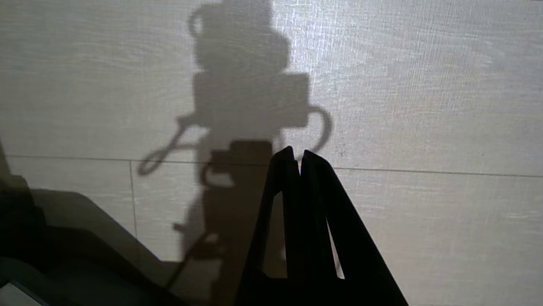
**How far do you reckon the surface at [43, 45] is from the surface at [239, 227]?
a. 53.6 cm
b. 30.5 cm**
b

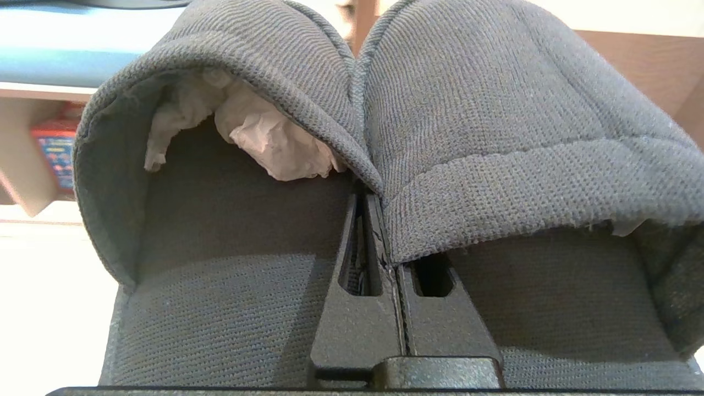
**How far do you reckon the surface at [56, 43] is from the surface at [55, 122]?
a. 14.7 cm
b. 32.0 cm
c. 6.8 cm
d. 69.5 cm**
b

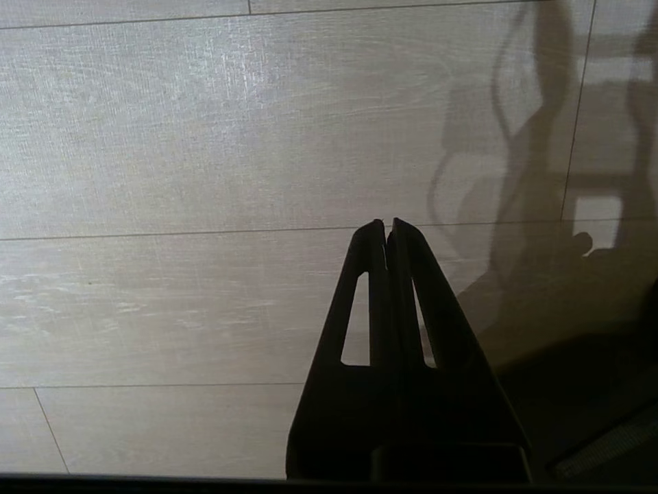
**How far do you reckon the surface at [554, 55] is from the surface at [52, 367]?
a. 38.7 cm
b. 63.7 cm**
b

